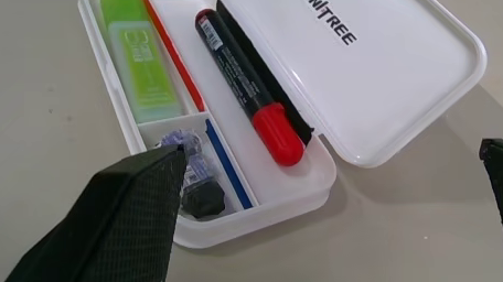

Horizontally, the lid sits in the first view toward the right.
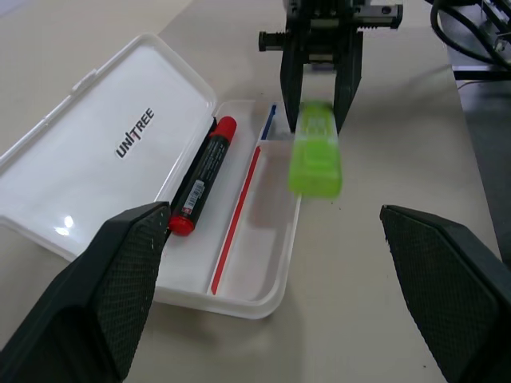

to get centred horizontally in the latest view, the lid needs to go right.
